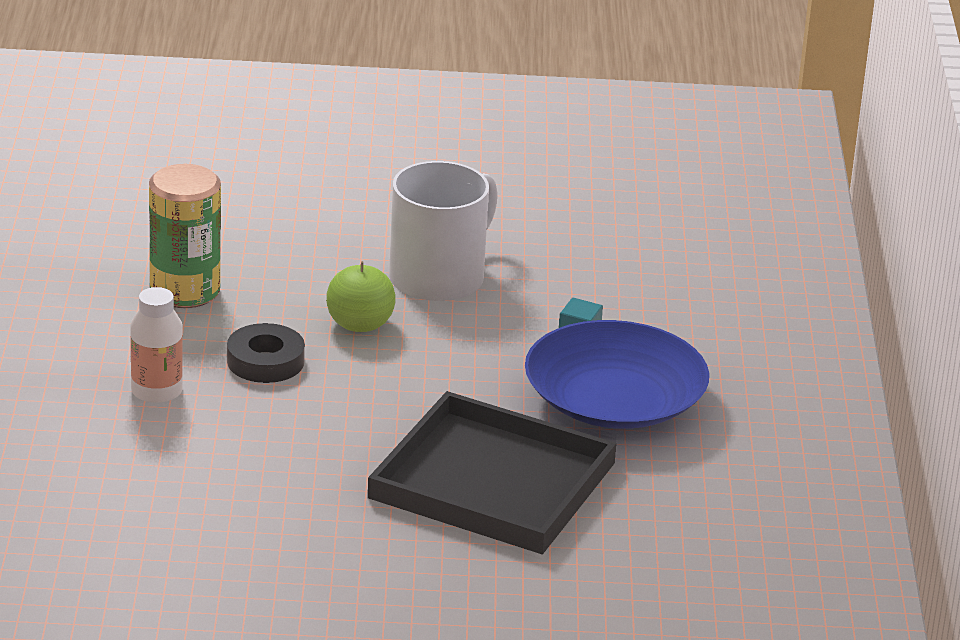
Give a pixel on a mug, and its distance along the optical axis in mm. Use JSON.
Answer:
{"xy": [440, 229], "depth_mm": 2877}

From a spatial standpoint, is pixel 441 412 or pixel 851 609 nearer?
pixel 851 609

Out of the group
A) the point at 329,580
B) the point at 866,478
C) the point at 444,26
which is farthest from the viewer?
the point at 444,26

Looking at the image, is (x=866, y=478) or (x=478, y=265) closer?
(x=866, y=478)

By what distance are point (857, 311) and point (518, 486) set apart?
45.3 centimetres

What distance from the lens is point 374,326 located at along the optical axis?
284.7cm

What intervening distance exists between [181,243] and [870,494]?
67.1 cm

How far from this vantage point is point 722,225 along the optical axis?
306.5 cm

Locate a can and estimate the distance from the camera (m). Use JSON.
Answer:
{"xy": [185, 233], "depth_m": 2.838}

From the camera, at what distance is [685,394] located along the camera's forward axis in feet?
9.118

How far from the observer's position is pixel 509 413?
107.31 inches

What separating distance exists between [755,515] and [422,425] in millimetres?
301

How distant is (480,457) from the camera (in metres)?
2.699

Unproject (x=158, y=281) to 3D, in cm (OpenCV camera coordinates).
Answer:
(-29.9, -3.6, 287.6)

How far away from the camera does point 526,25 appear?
5.016 m

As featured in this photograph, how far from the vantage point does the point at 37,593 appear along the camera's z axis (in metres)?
2.510

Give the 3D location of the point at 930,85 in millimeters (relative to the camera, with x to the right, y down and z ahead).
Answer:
(417, -217, 2867)

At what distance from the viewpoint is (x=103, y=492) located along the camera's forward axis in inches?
103.65

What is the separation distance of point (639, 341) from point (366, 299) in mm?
253
